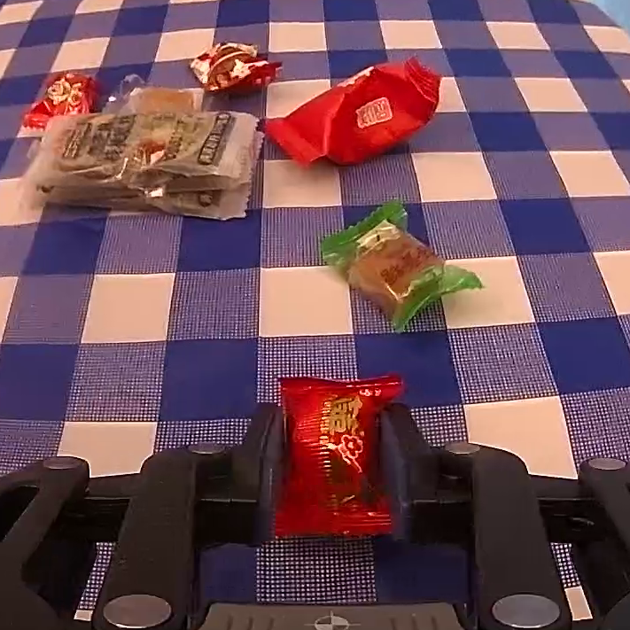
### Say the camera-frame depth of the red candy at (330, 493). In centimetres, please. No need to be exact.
13 centimetres.

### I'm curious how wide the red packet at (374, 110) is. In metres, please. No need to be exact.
0.03 metres.

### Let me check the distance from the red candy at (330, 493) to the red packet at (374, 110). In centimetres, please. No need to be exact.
15 centimetres.

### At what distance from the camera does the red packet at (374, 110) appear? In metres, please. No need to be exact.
0.24 metres.

